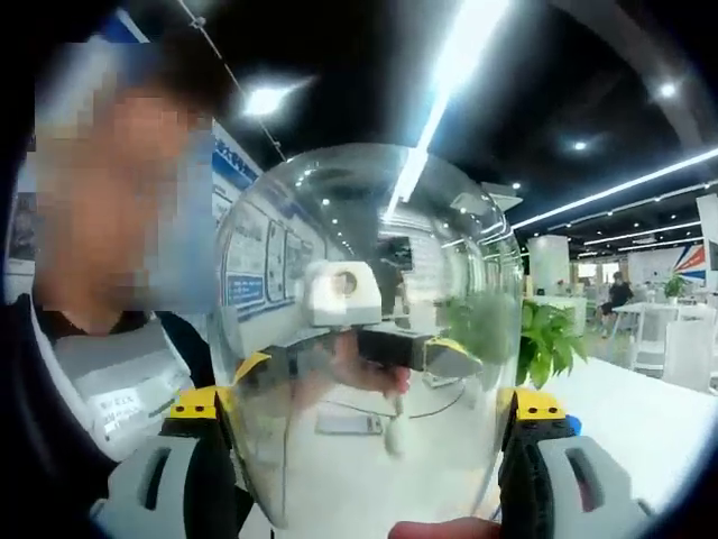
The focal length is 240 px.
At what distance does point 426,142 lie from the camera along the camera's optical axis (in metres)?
2.33

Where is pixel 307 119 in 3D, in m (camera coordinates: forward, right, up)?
(2.162, -0.675, 1.736)

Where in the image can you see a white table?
(628, 404)

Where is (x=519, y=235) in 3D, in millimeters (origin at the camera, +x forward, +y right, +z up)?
(4863, 3655, 989)

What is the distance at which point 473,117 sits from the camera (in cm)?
193.6

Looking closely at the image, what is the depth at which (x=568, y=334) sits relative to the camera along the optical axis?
40.1 centimetres

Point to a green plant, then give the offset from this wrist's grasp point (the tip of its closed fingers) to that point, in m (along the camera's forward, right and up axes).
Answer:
[550, 337], offset (0.262, 0.379, -0.076)

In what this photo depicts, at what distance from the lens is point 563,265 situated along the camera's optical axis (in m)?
4.60

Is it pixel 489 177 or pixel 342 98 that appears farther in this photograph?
pixel 489 177

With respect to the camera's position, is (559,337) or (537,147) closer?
(559,337)

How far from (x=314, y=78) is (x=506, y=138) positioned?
2203 millimetres

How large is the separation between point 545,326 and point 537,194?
395.5 cm

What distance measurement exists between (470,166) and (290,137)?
2458 mm

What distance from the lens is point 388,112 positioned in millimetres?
2046

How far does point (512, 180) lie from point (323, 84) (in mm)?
2947

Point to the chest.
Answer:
(107, 393)

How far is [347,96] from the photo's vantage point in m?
1.82

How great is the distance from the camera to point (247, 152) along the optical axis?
2.19m

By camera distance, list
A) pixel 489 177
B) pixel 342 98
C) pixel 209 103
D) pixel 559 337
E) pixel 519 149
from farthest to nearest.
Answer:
1. pixel 489 177
2. pixel 519 149
3. pixel 342 98
4. pixel 209 103
5. pixel 559 337

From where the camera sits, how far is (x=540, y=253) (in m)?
4.78
